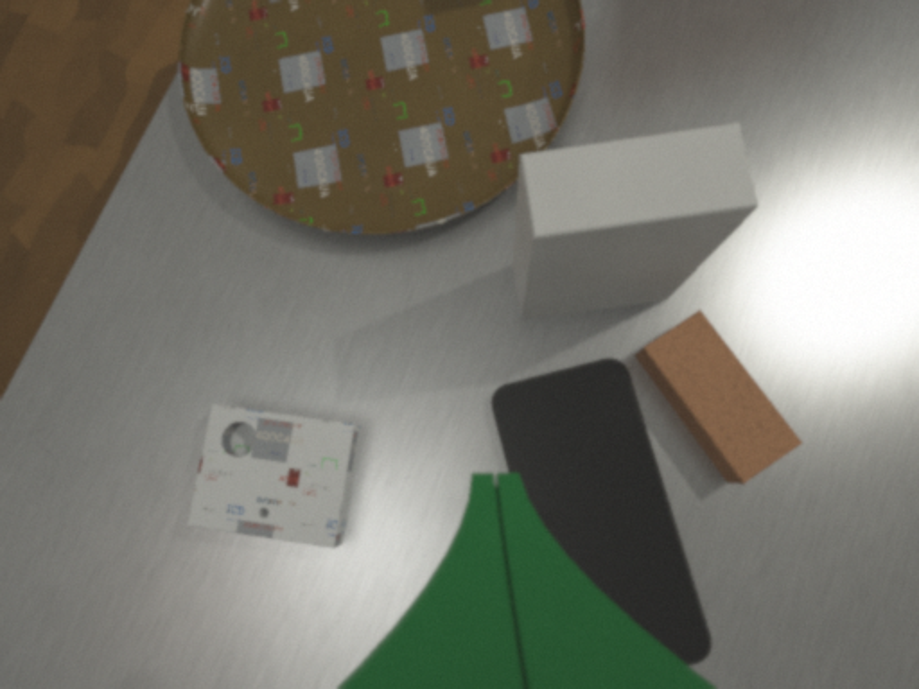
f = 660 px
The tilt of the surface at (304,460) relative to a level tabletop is 0°.
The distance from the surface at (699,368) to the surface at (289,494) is 9 inches.
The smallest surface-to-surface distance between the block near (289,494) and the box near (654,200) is 4 inches.
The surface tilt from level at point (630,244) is 90°.
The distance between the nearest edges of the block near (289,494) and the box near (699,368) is 6 inches.
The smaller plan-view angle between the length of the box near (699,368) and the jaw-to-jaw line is 57°.
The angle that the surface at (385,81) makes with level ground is 0°.
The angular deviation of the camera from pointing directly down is 12°.
